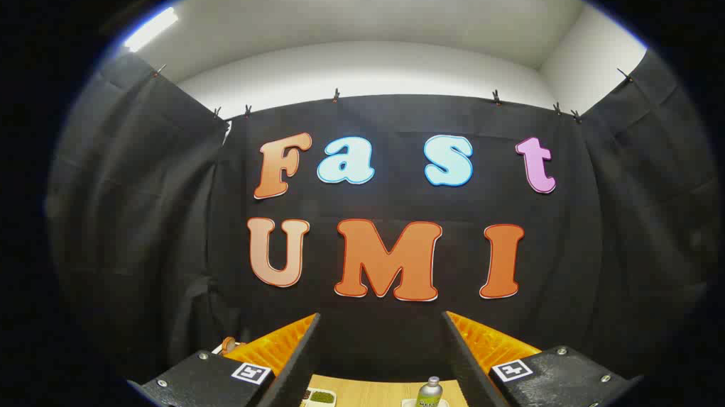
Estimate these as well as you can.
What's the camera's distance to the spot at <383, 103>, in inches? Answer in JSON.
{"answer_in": 36.8}
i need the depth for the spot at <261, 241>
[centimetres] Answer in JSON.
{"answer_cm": 87.1}
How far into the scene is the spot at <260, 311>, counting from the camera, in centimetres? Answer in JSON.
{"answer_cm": 80.6}
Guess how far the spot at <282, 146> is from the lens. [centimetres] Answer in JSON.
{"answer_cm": 97.4}
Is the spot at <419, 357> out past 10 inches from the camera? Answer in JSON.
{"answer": true}
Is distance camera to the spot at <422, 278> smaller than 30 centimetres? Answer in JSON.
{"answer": false}
